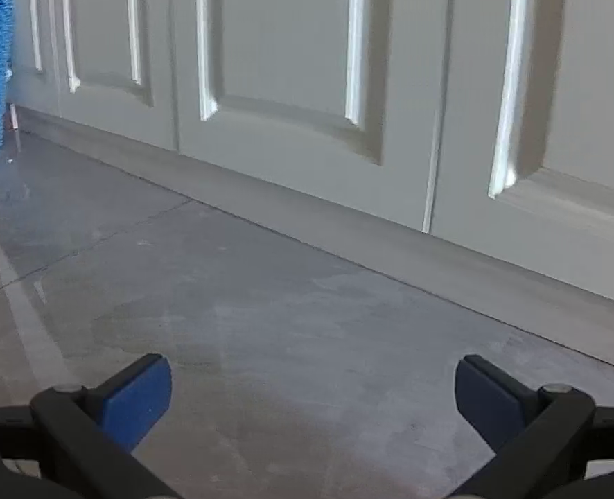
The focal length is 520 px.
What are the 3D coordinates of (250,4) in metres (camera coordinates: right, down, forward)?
(-0.067, -0.286, 0.555)

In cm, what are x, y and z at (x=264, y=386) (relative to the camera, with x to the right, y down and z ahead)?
(-4.0, 12.6, 46.5)

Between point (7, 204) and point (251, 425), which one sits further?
point (7, 204)

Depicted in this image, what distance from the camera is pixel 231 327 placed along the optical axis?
0.537 metres

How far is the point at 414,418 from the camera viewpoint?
17.02 inches

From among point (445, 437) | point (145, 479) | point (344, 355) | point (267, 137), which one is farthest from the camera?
point (267, 137)

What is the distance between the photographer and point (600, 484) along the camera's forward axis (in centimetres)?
6.2

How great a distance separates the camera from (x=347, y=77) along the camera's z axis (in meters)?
0.519

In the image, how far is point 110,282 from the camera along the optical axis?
1.973ft

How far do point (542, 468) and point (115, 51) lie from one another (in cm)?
84.7

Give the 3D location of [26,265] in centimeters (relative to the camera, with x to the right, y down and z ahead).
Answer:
(-38.1, 2.2, 63.1)

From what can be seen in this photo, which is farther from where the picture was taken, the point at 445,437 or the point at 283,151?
the point at 283,151

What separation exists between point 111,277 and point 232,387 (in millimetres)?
247

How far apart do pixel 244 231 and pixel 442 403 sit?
1.236 ft

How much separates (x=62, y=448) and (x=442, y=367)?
0.451 meters

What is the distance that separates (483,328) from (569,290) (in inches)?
4.15

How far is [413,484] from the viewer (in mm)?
371

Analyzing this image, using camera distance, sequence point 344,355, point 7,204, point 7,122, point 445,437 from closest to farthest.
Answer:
point 445,437 < point 344,355 < point 7,204 < point 7,122

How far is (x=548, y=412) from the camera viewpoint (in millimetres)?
89

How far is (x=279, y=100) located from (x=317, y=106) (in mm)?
57

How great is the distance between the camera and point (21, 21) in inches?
36.63

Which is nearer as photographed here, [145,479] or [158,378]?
[145,479]

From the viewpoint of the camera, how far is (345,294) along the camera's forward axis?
0.591 meters
